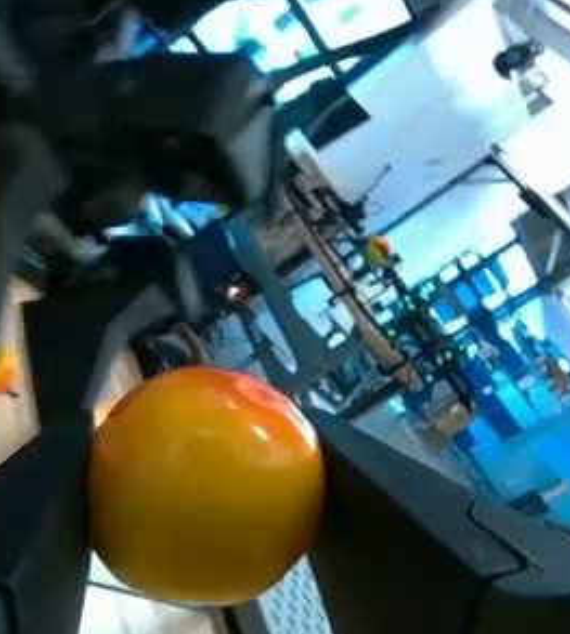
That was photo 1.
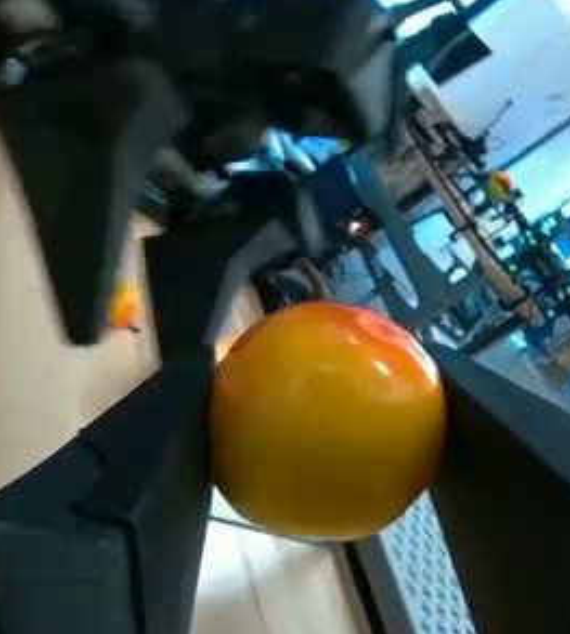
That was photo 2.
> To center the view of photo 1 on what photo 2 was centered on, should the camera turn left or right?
left
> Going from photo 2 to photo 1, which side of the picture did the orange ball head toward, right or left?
left
